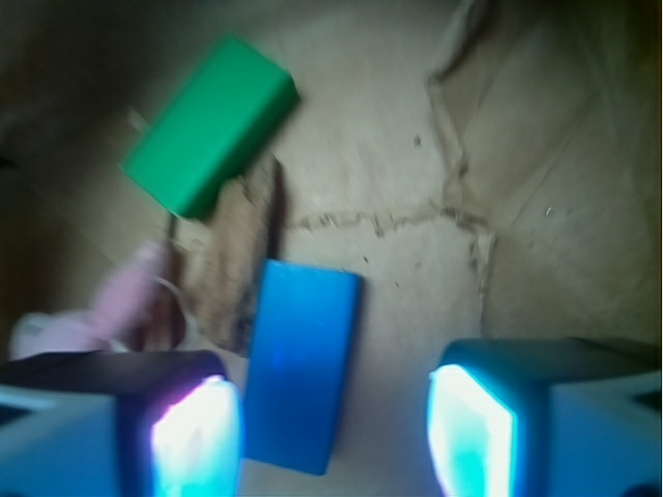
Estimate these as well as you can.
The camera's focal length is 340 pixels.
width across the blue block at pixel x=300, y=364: 3 cm
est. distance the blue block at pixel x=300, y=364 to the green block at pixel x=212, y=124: 8 cm
